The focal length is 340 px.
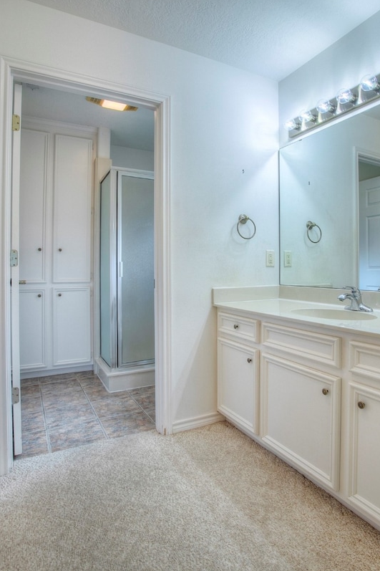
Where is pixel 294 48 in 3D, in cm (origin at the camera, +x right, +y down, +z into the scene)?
(66, -149, 202)

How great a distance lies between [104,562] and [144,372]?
6.09 feet

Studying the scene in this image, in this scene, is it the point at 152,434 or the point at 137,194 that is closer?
the point at 152,434

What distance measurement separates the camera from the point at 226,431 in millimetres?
2180

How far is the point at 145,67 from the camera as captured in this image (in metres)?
2.00

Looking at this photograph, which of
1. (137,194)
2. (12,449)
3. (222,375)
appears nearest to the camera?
(12,449)

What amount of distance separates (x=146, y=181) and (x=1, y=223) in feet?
5.45

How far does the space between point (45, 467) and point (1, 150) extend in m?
1.62

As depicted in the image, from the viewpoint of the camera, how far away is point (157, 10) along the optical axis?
175cm

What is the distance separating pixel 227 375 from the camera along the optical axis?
219cm

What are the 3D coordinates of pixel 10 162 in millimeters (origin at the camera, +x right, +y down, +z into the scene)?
(-922, -637, 1762)

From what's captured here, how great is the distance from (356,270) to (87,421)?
6.57 ft

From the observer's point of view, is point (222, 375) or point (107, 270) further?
point (107, 270)

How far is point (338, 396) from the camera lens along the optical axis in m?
1.41

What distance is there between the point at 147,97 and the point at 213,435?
2092mm

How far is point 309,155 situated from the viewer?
2257 mm

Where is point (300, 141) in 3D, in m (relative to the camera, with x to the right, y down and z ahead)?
(0.77, -1.01, 2.30)

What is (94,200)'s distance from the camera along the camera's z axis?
11.5 feet

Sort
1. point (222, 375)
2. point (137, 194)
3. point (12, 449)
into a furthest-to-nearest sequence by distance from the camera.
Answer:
point (137, 194) → point (222, 375) → point (12, 449)

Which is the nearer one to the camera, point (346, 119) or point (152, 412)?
point (346, 119)

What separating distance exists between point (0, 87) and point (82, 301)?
219 centimetres

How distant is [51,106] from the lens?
2985mm

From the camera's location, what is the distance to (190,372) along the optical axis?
223 cm
